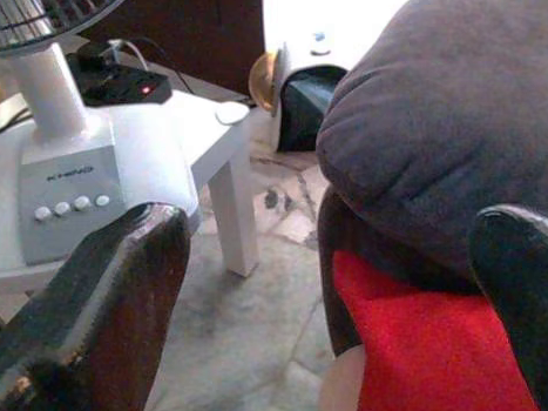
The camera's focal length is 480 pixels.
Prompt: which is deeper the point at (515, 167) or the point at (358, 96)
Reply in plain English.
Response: As for the point at (515, 167) and the point at (358, 96), the farther away is the point at (358, 96).

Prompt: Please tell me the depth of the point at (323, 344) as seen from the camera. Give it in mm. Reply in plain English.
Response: Measured from the camera, the point at (323, 344) is 759 mm away.

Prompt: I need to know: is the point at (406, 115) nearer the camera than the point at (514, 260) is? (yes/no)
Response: No.

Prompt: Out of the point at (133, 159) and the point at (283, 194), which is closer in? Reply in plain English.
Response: Comparing how far the point at (133, 159) and the point at (283, 194) are from the camera, the nearer is the point at (133, 159).

